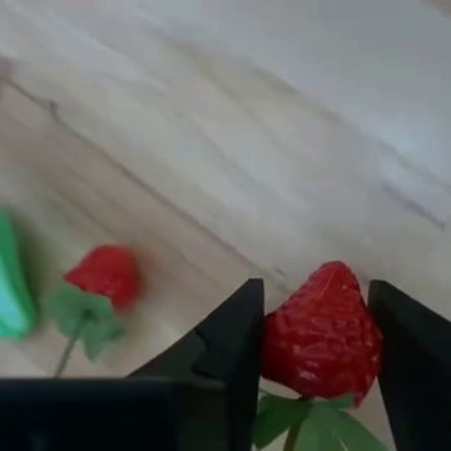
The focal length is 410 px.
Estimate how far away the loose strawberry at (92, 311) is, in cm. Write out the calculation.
Actual size ≈ 2.5 cm
Endpoints: (64, 280), (117, 339)
Size in the image = √((117 - 64)² + (339 - 280)²) = 79 px
Depth = focal length × actual size / size in the image = 410 × 2.5 / 79 = 13.0 cm
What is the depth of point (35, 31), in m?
0.16
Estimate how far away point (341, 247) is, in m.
0.13
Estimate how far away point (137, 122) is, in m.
0.14
